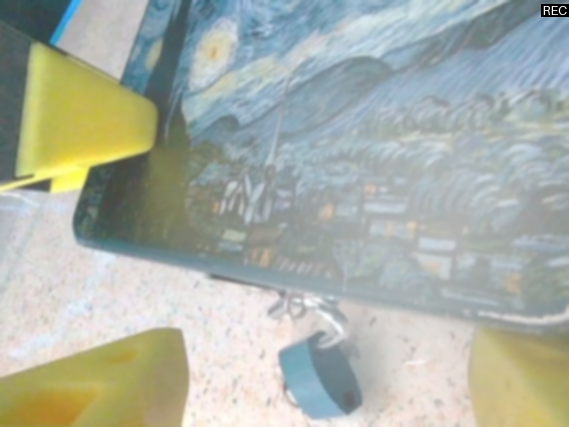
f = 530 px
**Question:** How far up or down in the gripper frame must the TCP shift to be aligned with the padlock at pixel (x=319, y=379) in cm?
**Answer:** A correction of 5.2 cm down.

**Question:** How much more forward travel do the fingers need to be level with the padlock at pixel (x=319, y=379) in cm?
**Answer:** Around 3.9 cm to go.

